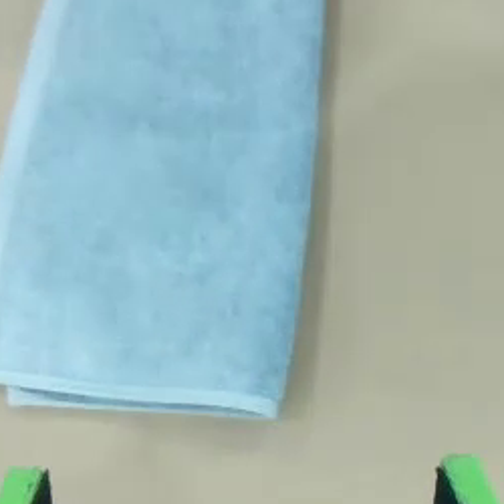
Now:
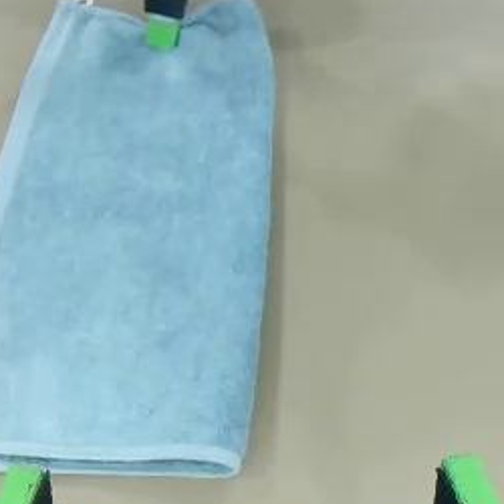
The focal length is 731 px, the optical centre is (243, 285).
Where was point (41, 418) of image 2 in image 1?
[79, 350]
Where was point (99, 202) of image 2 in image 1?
[132, 112]
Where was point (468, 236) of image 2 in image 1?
out of view
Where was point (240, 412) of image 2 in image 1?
[283, 346]
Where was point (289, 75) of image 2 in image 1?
out of view
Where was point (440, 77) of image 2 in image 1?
out of view
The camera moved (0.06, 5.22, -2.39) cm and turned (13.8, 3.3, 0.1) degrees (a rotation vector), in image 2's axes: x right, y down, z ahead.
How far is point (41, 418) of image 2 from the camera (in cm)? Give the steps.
In image 1: (79, 350)
Lens distortion: too large to triangulate
Depth ~ 38.4 cm
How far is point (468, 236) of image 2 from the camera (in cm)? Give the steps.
In image 1: out of view, so can't triangulate
Depth ~ 43.4 cm
